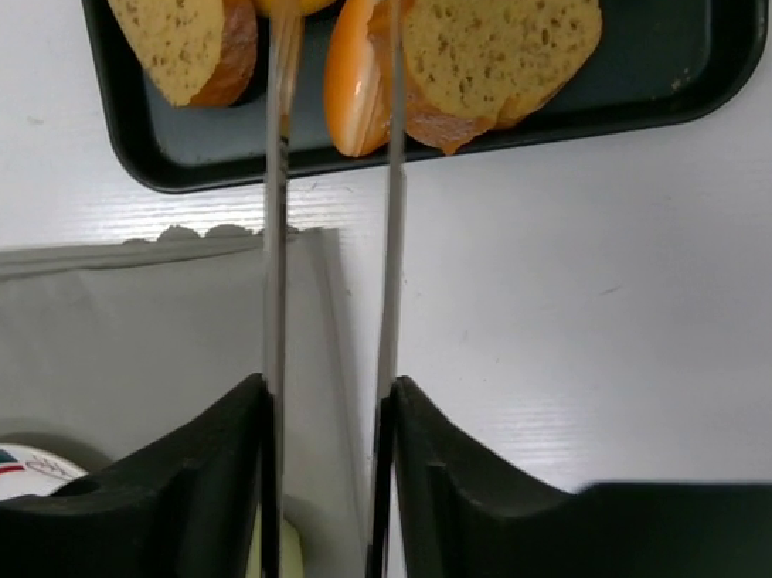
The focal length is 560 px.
**Approach-axis distance from fingertips to the slice at (x=189, y=29), please. A rough figure will do. Tell me briefly.**
The slice at (x=189, y=29): 21cm.

**fingertips—the tray at (x=683, y=43) distance? A rough figure will do. Tell me briefly.**
27cm.

**Find the left/right offset of the slice at (x=189, y=29) relative to the tips of the gripper. A rough figure will do. Tell me briefly.**
Estimate: 8cm to the left.

